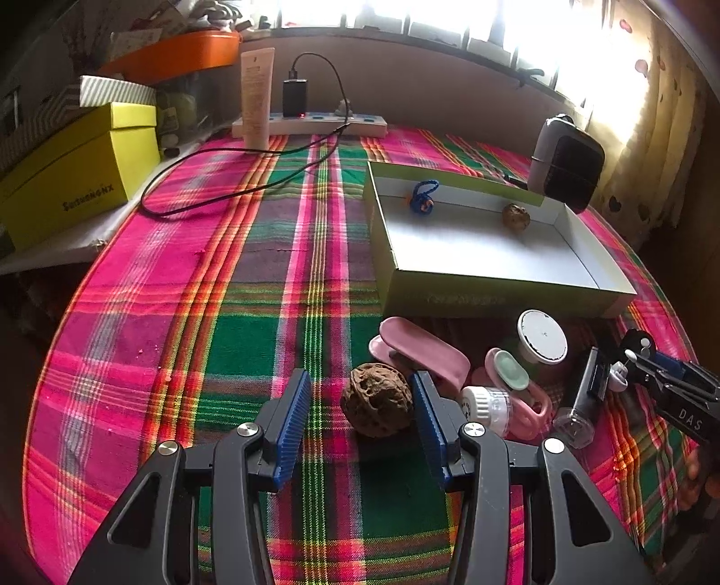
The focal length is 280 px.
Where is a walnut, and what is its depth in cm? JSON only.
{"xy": [376, 401], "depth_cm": 10.4}
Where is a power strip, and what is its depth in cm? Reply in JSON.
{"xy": [316, 123], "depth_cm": 36.3}
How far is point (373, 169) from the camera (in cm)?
22.4
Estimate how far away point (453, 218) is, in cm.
23.5
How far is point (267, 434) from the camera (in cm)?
7.6
